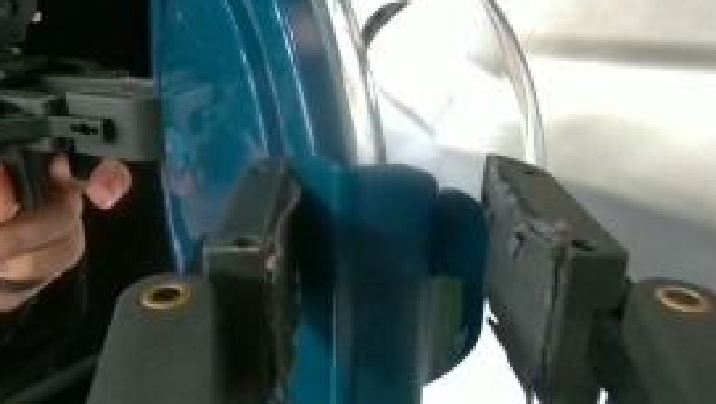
camera to the teal clip at column 368, row 283 distance pls
[centimetres]
9.1
Of the surface at column 77, row 244 and the surface at column 305, row 331, which lies nearer to the camera?
surface at column 305, row 331
Find the difference in distance from the camera, the surface at column 698, row 209 versus the surface at column 450, row 320. [centimetres]
16.2
Given the surface at column 714, row 315 and the surface at column 125, row 109, return the one closer to the camera.
surface at column 714, row 315
